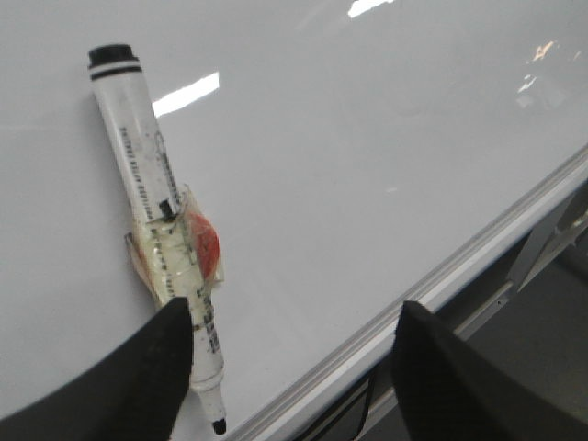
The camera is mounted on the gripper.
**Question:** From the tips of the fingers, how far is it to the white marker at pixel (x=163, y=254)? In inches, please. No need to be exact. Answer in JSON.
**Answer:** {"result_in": 2}

